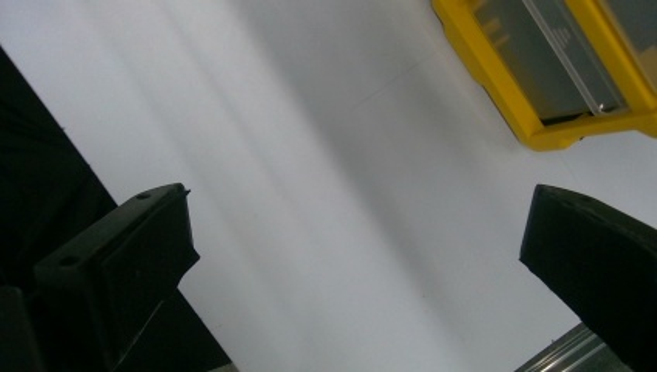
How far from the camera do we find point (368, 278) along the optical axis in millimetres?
300

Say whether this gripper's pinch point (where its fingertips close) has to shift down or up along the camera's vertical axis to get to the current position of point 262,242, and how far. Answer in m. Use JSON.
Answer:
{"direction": "down", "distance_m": 0.043}

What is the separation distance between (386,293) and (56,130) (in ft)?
1.20

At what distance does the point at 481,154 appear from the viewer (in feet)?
0.98

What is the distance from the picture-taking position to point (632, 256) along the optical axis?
6.2cm

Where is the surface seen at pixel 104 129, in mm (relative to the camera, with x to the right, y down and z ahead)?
(-188, -47, 282)

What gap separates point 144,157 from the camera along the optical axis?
0.28 m

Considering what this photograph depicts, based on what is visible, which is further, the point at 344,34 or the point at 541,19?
the point at 344,34

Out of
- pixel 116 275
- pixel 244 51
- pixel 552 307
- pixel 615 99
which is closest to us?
pixel 116 275

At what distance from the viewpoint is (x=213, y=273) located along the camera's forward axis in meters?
0.29

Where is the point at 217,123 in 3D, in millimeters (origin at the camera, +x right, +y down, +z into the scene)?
(-94, -53, 288)

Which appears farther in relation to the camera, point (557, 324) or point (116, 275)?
point (557, 324)

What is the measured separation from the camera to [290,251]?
0.29 metres

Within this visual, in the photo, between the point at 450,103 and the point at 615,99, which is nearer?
the point at 615,99

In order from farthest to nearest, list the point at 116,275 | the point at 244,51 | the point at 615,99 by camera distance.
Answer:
the point at 244,51 → the point at 615,99 → the point at 116,275

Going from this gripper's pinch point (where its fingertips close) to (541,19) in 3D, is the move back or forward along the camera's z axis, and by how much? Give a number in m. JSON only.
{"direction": "forward", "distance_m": 0.089}

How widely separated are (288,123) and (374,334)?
20.2 centimetres

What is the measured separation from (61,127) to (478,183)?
14.22 inches

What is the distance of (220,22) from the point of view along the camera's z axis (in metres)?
0.28

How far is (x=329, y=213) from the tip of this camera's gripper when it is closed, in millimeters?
184

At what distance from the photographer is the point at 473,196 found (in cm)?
30.0

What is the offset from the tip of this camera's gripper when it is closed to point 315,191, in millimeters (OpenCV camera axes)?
(-20, -2, 182)

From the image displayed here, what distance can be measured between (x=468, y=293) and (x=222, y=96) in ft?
0.92

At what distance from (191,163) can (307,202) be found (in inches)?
4.12

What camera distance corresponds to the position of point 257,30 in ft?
0.94

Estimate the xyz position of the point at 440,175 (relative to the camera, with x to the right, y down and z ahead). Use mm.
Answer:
(100, -9, 299)

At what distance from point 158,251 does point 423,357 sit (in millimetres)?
297
